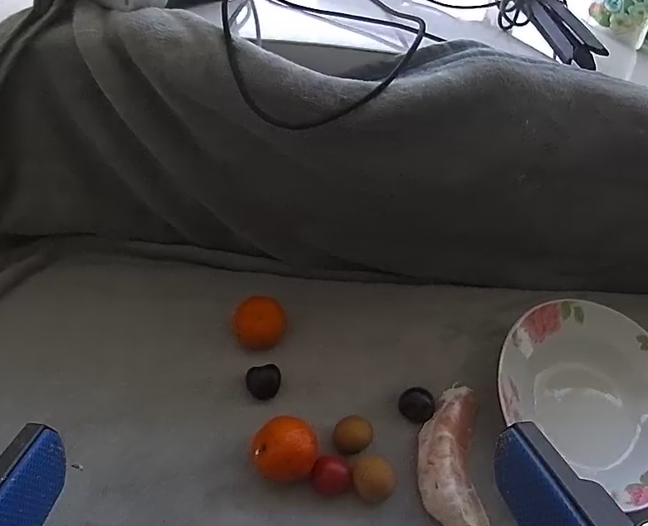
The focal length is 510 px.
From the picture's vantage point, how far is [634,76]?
1.272ft

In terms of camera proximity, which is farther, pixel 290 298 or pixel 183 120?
pixel 290 298

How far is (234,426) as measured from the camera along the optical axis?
325mm

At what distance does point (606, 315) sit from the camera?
1.281ft

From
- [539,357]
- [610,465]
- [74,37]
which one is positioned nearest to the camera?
[74,37]

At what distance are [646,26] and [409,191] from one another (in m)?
0.358

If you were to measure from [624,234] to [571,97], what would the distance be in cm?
15.4

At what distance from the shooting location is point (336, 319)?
0.396m

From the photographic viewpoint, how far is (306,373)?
0.360 meters

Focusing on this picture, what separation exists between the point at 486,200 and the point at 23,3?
404mm

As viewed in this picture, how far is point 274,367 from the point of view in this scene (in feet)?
1.123

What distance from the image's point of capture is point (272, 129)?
30.5cm

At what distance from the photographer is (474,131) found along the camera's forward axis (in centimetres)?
31.4

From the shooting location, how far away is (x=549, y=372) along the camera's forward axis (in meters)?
0.373

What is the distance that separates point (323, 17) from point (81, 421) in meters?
0.331

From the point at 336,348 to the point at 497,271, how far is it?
0.157 meters

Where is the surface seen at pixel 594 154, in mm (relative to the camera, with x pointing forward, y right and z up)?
(332, 198, 79)

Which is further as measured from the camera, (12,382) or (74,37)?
(12,382)

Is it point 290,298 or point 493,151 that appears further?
point 290,298

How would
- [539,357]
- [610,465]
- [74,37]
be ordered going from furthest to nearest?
[539,357] → [610,465] → [74,37]

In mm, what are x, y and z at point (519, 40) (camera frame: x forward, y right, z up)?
(366, 160, 179)

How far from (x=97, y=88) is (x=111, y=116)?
2.3 centimetres

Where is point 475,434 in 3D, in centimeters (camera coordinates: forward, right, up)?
(33.9, 10.9, -12.0)
